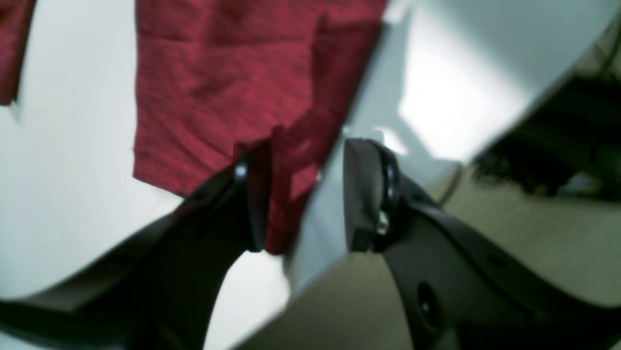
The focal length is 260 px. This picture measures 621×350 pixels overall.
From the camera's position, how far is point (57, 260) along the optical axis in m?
0.26

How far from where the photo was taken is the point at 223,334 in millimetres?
207
